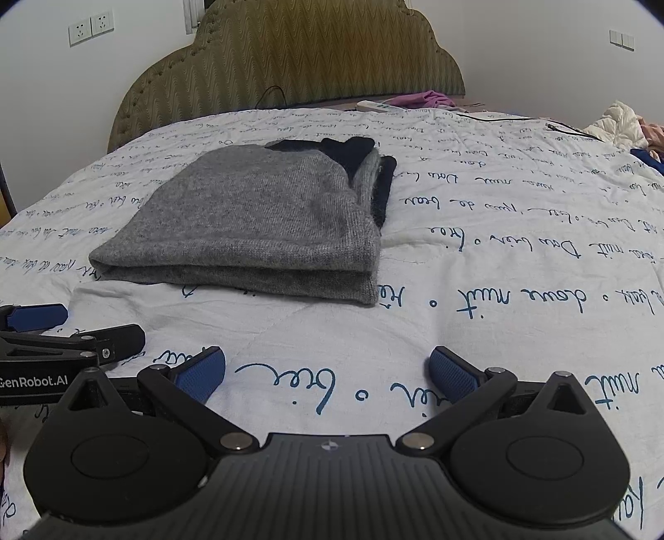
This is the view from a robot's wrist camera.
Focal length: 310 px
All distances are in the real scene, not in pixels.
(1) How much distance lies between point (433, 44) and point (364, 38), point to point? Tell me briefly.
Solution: Close to 1.5 ft.
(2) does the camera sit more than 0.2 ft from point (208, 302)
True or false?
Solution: True.
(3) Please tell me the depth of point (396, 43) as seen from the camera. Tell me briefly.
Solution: Estimated at 4.6 ft.
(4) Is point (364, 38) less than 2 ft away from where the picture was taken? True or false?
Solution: False.
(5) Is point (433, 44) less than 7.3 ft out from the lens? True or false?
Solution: True.
